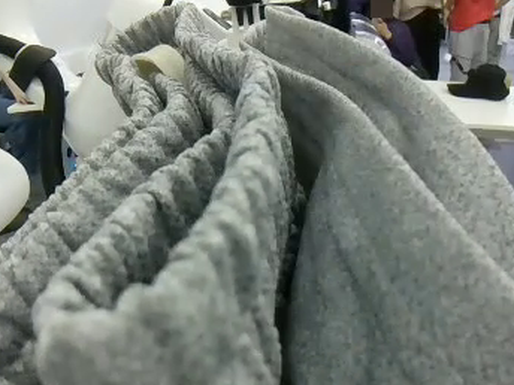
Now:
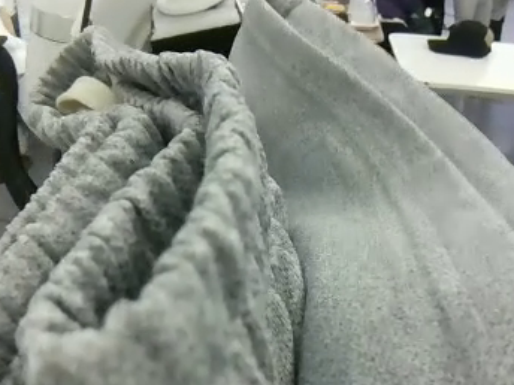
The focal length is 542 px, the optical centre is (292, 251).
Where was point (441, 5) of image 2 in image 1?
[436, 57]
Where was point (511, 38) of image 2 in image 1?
hidden
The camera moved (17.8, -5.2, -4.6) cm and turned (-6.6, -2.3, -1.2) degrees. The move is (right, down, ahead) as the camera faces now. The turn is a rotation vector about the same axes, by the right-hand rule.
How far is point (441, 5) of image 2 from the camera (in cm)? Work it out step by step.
Match in image 1: (436, 57)
Lens distortion: too large to triangulate
Depth by eye ≈ 366.6 cm
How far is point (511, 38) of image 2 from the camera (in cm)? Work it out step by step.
Match in image 1: hidden, so can't triangulate
Depth by eye ≈ 405.4 cm
